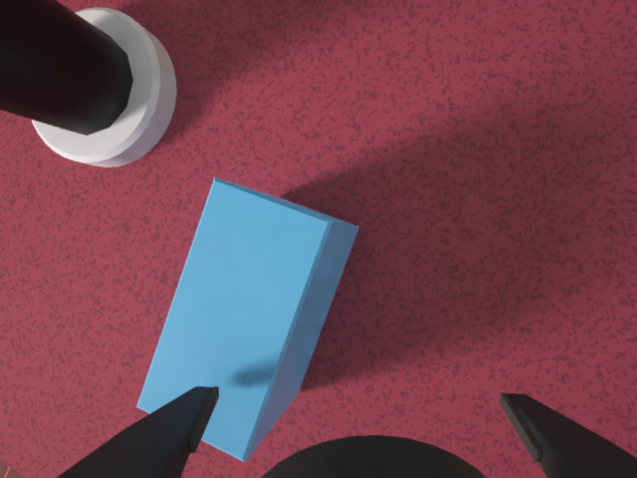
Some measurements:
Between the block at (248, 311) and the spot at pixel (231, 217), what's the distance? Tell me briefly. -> 3.6 centimeters or so.
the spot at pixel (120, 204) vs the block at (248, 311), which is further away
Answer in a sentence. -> I'd go with the spot at pixel (120, 204).
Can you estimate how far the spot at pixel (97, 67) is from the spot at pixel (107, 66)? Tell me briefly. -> About 0.8 centimeters.
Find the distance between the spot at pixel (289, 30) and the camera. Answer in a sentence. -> It's 24.6 centimeters away.
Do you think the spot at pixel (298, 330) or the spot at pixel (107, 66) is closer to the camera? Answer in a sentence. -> Pretty sure it's the spot at pixel (298, 330).
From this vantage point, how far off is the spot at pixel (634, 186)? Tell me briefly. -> About 20.8 centimeters from the camera.
